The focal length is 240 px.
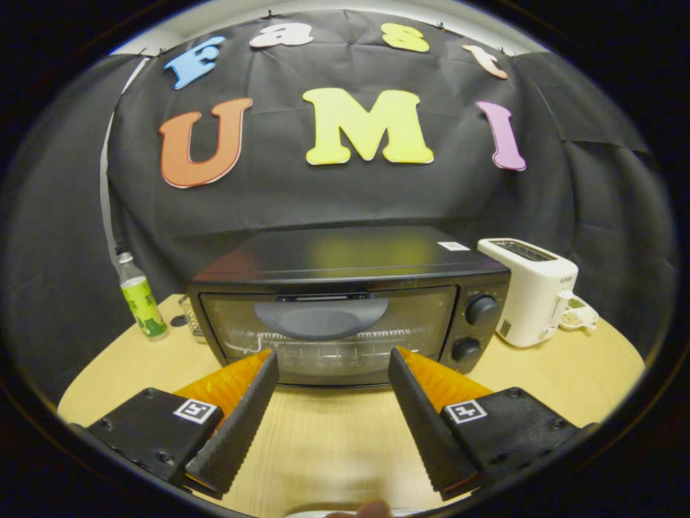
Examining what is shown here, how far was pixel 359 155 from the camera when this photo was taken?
0.54 metres

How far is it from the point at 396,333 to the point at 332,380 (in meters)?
0.10

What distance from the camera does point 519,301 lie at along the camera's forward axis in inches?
11.53

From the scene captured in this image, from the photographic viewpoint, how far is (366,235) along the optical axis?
1.121 feet

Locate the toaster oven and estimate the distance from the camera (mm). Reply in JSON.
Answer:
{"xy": [348, 306], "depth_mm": 197}

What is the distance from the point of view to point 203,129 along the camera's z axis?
0.47 m

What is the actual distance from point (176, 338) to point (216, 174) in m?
0.46

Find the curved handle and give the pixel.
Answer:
(321, 316)

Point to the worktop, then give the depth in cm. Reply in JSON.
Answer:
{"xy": [330, 439], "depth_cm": 18.7}

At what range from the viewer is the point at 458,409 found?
0.06 meters

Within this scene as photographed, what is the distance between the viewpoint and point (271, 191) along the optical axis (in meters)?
0.53

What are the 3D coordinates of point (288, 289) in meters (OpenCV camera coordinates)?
(-0.048, 0.030, 0.195)

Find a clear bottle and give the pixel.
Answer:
(141,296)

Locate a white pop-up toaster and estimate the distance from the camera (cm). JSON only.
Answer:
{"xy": [533, 291], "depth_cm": 26.4}

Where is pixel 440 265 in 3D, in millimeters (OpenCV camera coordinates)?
(92, 6, 215)

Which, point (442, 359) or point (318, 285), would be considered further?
point (442, 359)

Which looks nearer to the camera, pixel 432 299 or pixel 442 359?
pixel 432 299

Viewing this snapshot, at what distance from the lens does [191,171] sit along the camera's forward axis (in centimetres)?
49.2

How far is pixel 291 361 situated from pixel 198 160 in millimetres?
608

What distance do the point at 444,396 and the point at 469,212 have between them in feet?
2.12

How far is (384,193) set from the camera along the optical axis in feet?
1.85

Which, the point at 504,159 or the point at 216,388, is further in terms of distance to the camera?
the point at 504,159
